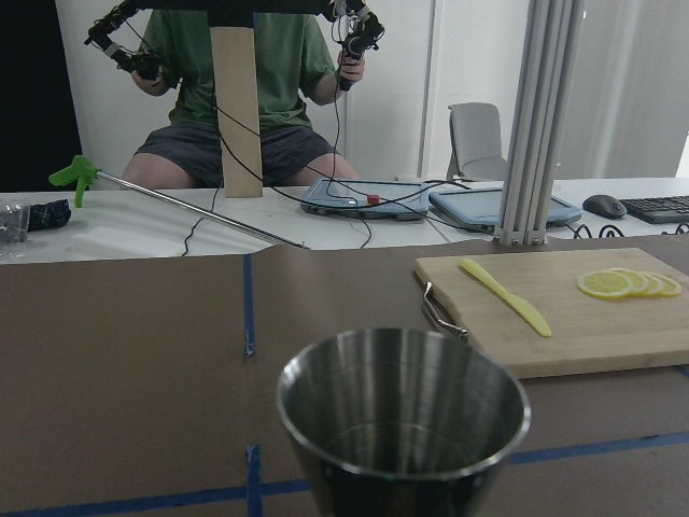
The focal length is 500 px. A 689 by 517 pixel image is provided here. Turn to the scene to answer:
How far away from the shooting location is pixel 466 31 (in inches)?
99.76

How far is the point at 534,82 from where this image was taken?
2.086 ft

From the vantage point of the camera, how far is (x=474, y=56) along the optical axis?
259.4 centimetres

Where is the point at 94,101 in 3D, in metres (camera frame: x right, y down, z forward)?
(-1.117, -0.711, 2.225)

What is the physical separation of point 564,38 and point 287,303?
471mm

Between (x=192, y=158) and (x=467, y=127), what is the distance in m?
1.219

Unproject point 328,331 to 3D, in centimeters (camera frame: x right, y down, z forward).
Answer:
(-1.7, 7.2, 51.4)

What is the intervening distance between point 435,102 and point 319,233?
1846mm

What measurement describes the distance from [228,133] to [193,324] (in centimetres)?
78.4

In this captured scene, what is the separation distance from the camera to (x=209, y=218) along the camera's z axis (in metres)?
1.000

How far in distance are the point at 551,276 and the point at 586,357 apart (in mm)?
172

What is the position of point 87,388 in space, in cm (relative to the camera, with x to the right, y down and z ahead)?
(-21.8, 10.7, 42.3)

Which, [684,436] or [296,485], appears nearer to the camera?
[296,485]

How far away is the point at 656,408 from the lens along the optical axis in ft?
1.369

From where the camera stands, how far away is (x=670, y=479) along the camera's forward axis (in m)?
0.348

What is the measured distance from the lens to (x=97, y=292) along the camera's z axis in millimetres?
575

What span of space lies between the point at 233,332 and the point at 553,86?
50.1 cm

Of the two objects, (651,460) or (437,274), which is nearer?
(651,460)

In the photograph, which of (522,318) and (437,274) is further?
(437,274)

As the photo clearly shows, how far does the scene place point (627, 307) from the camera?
1.779 feet

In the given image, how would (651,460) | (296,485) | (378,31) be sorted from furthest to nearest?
(378,31) > (651,460) > (296,485)

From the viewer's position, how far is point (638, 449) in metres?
0.373

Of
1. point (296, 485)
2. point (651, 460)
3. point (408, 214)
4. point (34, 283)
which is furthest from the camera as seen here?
point (408, 214)
